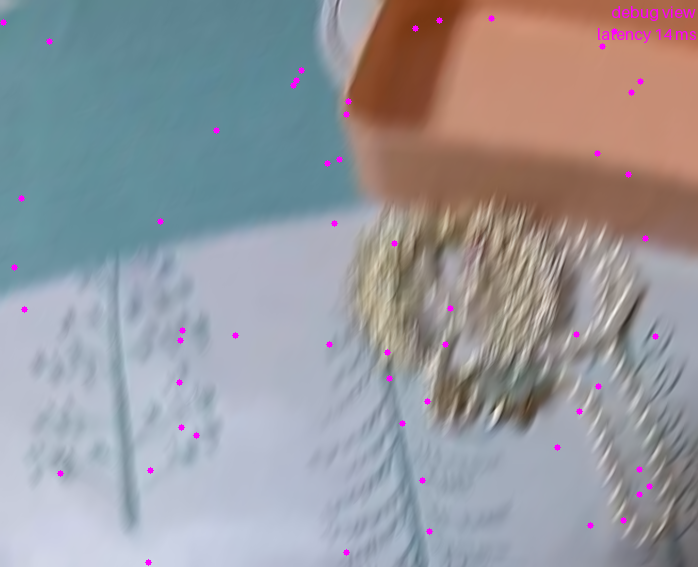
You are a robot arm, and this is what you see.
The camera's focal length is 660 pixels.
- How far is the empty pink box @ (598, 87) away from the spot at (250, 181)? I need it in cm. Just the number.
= 15.3
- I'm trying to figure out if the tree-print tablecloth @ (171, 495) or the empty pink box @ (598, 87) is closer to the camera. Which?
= tree-print tablecloth
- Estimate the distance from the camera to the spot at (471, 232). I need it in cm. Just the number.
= 24.0
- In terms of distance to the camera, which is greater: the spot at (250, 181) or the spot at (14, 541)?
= spot at (250, 181)
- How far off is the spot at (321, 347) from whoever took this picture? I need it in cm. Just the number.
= 23.1
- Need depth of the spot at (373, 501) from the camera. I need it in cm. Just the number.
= 20.4
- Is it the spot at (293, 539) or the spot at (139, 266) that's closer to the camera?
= spot at (293, 539)
